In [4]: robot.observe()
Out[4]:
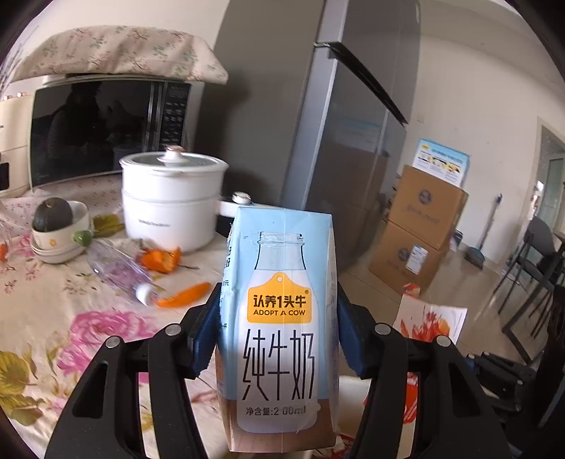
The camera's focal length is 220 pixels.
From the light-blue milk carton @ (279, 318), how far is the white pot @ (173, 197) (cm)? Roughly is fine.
33 cm.
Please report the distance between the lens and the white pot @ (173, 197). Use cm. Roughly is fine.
34 cm.
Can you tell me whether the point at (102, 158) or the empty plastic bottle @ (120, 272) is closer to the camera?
The empty plastic bottle @ (120, 272).
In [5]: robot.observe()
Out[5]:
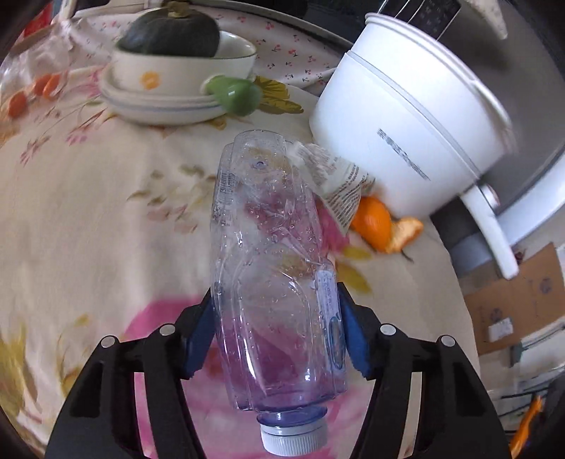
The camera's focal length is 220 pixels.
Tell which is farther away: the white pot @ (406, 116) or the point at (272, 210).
The white pot @ (406, 116).
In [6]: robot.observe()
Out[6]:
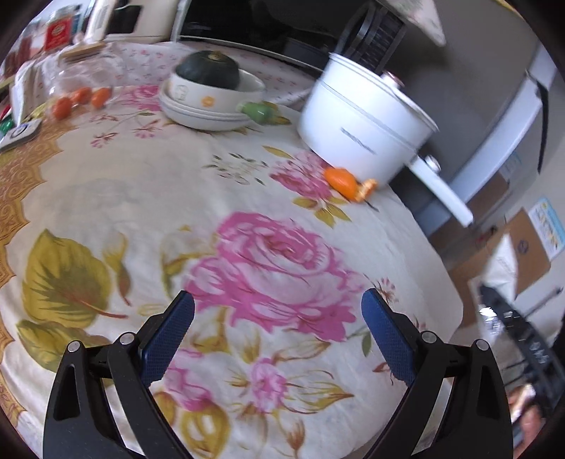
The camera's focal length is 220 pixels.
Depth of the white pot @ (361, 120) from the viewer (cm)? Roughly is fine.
27 cm.
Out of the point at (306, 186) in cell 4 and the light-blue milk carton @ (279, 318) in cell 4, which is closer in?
The light-blue milk carton @ (279, 318) in cell 4.
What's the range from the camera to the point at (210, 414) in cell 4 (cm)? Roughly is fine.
16 cm.
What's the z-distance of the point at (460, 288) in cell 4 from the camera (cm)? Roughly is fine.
111 cm.
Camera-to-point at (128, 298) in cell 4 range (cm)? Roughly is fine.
27 cm.
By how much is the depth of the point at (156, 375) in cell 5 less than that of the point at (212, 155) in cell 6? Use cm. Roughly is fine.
21 cm.
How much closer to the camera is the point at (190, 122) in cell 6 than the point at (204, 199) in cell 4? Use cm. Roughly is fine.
14 cm.
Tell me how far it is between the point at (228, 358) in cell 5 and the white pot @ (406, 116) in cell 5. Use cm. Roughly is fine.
21 cm.
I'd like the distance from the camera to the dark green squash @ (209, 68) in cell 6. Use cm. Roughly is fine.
22 cm.
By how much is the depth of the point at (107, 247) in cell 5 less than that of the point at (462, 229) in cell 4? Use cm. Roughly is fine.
170 cm.
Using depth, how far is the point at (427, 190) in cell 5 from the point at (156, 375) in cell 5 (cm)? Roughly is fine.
24 cm.
